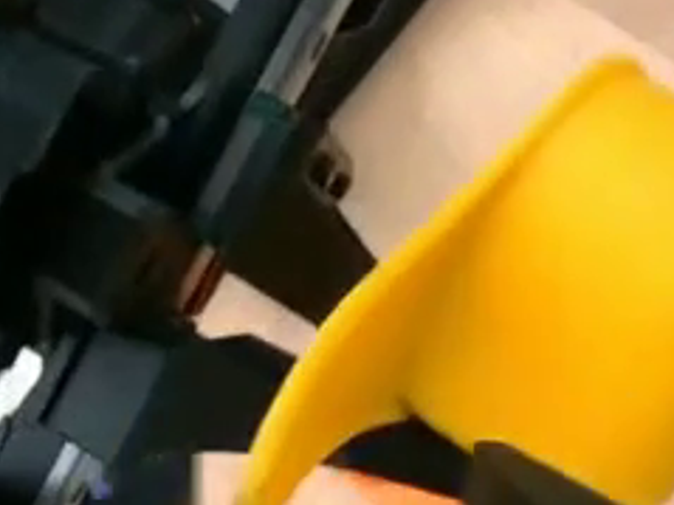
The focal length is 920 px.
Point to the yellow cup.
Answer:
(630, 286)

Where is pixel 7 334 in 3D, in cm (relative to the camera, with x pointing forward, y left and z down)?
(15.5, 5.8, 1.4)

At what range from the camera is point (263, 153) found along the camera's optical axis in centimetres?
15.7

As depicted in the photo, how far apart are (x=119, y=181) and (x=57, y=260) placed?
0.68 inches

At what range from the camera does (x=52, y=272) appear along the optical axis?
15.3cm

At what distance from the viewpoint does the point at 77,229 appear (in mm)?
153

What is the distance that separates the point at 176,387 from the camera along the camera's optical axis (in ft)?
0.522

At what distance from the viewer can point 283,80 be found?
17.5 centimetres

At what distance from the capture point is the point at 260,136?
15.9cm

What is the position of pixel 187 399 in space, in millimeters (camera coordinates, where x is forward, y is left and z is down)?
(160, 27, 26)

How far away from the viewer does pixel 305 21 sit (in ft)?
0.563

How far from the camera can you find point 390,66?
0.577 m

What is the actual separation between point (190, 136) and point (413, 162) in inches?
13.90

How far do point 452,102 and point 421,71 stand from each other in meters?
0.047
